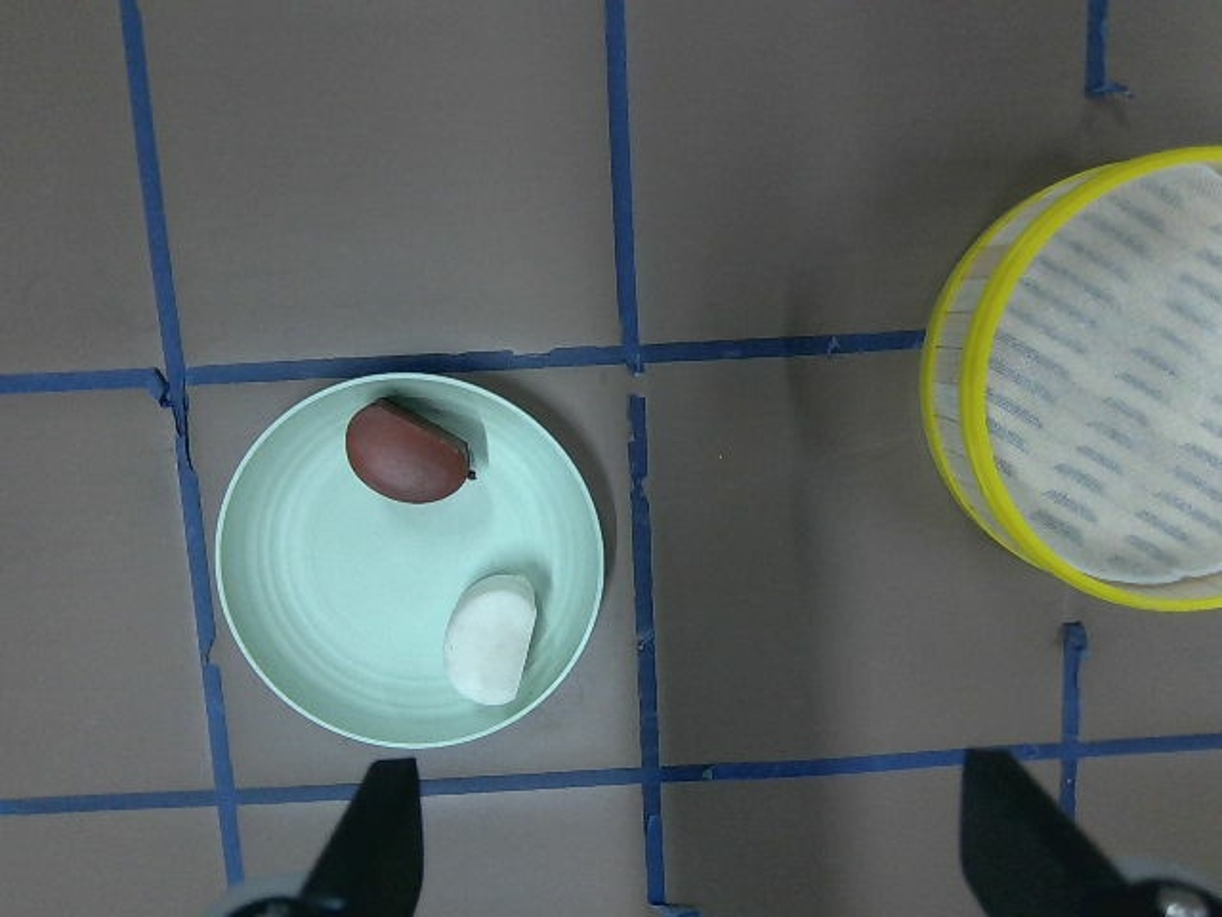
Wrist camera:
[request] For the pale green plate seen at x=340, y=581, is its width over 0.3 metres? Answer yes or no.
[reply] no
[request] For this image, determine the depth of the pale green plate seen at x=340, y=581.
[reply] 0.485 metres.
